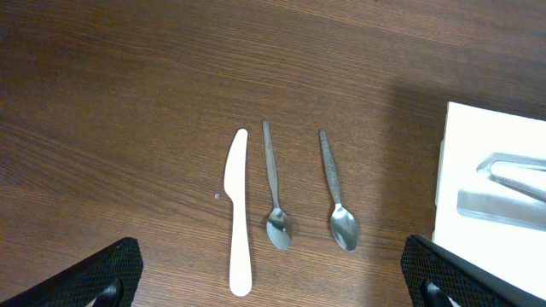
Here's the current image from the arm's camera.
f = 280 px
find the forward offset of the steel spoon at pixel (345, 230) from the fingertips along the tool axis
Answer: 16.0 cm from the fingertips.
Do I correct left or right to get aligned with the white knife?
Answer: left
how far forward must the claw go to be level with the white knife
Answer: Approx. 19.2 cm.
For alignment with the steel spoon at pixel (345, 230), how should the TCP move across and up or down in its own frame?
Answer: The gripper should go 7.7 cm right and 13.2 cm down.
